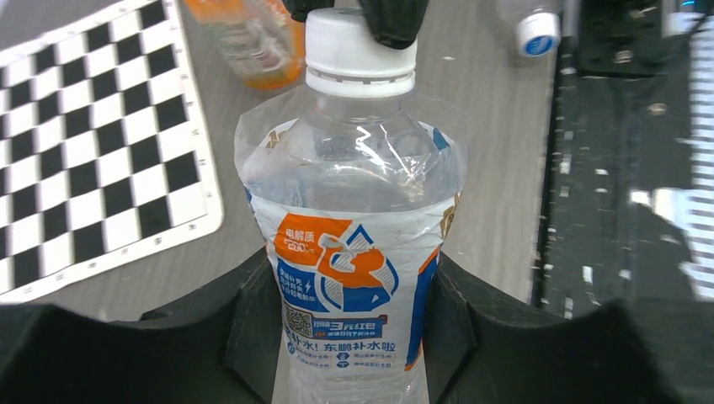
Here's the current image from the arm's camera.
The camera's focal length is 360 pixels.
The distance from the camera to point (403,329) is 11 cm.
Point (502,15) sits 37 cm from the camera.
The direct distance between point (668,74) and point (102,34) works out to 61 cm.
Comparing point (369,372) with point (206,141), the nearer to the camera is point (369,372).
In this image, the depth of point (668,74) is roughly 32 cm.
